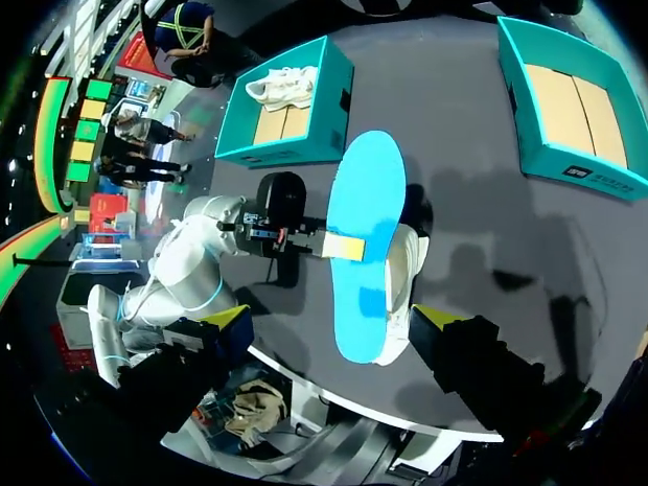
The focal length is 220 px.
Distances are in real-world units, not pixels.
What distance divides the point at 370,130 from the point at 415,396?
63.6cm

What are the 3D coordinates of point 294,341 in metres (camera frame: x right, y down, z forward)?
(-0.087, 0.283, 0.590)

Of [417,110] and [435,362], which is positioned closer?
[435,362]

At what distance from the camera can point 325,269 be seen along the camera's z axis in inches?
20.73

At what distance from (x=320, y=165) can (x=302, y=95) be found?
0.678 ft

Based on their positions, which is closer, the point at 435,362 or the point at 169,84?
the point at 435,362

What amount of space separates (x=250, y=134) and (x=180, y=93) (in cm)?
574.7

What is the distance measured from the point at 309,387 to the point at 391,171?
0.637m

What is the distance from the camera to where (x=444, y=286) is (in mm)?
375

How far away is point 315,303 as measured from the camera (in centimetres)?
54.5

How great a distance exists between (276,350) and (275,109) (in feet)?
2.520

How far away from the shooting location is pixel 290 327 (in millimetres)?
597

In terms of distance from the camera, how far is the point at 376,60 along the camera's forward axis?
1.402 ft

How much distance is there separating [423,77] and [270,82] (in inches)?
16.01

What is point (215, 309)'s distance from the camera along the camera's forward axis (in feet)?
1.145

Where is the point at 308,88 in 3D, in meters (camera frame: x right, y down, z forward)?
(-0.042, -0.391, 0.462)

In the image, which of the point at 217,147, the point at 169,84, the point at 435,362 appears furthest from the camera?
the point at 169,84

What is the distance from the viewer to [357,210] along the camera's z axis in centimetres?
23.0

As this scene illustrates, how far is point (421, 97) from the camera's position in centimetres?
37.7

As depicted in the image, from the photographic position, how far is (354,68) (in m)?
0.464

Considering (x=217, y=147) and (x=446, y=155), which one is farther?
(x=217, y=147)

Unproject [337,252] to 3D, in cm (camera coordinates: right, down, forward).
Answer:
(1.3, 0.9, 21.8)

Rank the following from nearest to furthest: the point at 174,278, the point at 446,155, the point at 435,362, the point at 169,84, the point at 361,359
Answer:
the point at 435,362
the point at 361,359
the point at 174,278
the point at 446,155
the point at 169,84
